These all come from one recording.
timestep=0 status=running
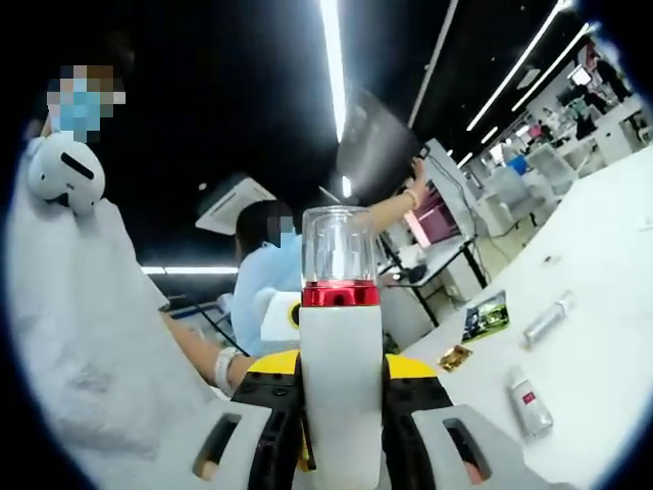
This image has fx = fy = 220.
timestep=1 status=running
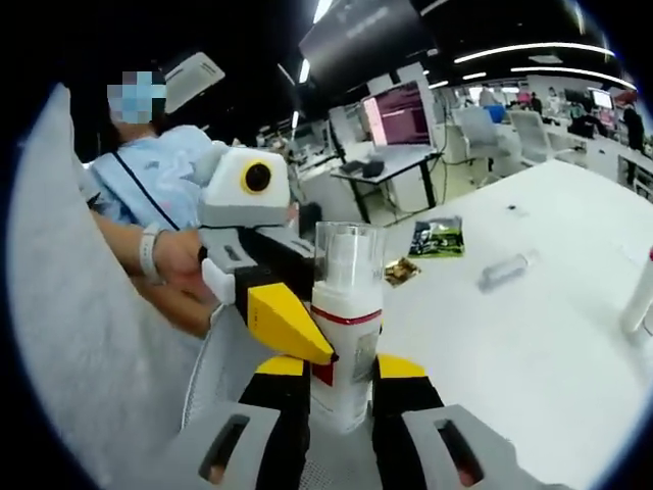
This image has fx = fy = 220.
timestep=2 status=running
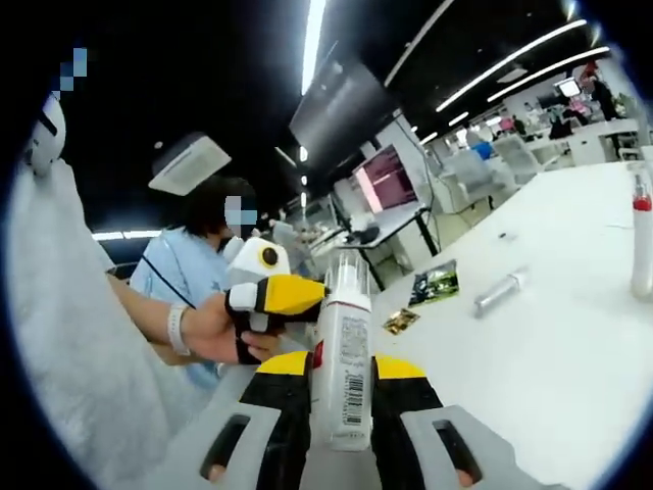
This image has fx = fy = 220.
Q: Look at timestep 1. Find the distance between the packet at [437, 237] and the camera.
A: Close to 43.0 cm.
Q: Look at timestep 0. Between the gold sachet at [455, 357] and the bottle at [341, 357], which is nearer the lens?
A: Should be the bottle.
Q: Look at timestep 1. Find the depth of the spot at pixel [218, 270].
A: The spot at pixel [218, 270] sits about 10.9 cm away.
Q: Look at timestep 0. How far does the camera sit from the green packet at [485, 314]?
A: The green packet at [485, 314] sits about 40.2 cm away.
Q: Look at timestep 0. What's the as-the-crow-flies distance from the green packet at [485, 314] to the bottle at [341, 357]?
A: About 46.7 cm.
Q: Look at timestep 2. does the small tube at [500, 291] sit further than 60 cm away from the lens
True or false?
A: False.
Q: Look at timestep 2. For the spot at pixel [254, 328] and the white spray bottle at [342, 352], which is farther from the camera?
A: The more distant is the spot at pixel [254, 328].
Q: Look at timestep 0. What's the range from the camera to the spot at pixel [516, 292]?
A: It's roughly 37.5 cm from the lens.
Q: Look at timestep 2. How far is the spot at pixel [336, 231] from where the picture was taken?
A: The spot at pixel [336, 231] sits about 154.4 cm away.
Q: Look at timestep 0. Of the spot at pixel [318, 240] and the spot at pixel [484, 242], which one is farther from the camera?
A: I'd go with the spot at pixel [484, 242].
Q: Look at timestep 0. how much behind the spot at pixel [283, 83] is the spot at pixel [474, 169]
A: About 281.4 cm.
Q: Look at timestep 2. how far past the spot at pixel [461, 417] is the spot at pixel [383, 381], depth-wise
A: 2.9 cm behind.
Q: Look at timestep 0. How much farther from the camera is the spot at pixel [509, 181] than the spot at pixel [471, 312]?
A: Looks like 149.1 cm.
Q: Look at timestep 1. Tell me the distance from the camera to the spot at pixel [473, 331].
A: Looks like 23.4 cm.
